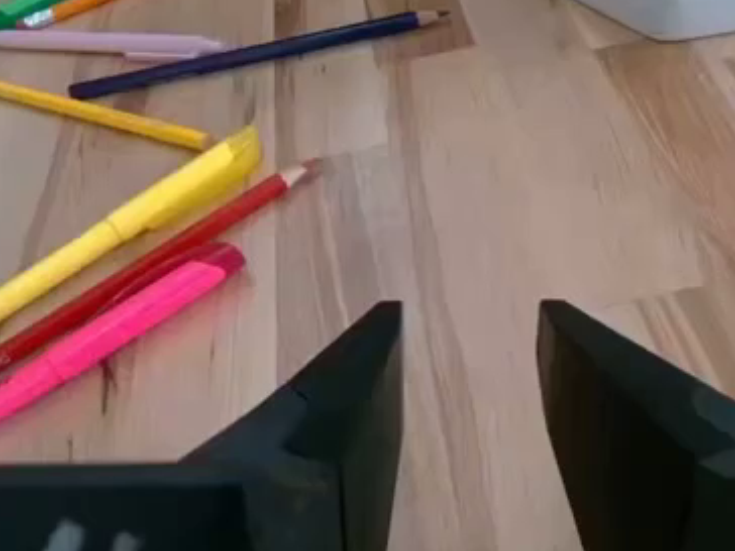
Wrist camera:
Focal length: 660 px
Does the bright pink pen at column 158, row 301 come after or before the image centre in a left-to-right scan? -> before
Turned a quarter turn clockwise, would the dark pencil at column 388, row 25 sit above the yellow stick at column 154, row 130 in the picture? -> no
Seen from the wrist camera, if a straight sideways move brings the gripper against the bright pink pen at column 158, row 301, which side of the bright pink pen at column 158, row 301, left or right, gets touched? -> right
Stretching a string straight from the camera to each, which of the dark pencil at column 388, row 25 or the bright pink pen at column 158, row 301 needs less string? -> the bright pink pen
With x increasing rightward in the image, would sorting the list [the dark pencil at column 388, row 25, the yellow stick at column 154, row 130] by descending x leave it unchanged? -> yes
